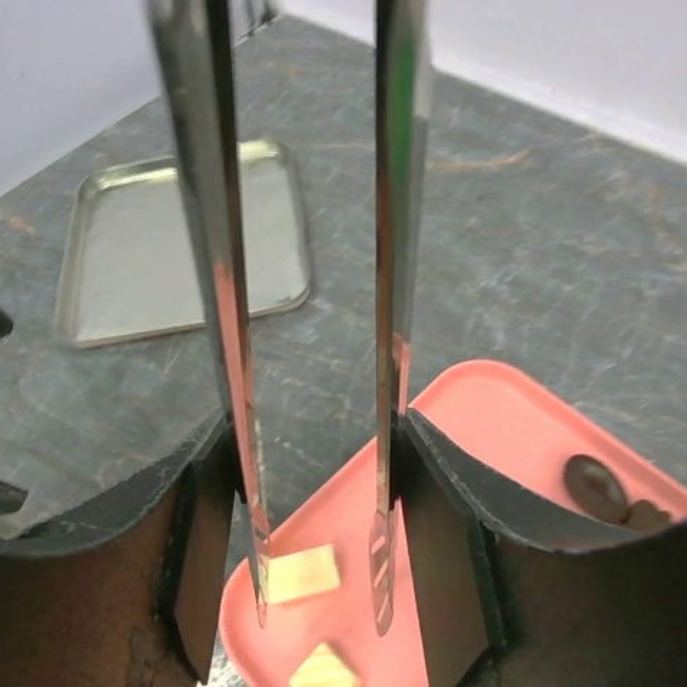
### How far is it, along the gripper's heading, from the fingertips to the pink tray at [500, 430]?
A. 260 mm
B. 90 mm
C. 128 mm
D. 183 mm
B

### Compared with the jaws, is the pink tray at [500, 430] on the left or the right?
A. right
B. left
A

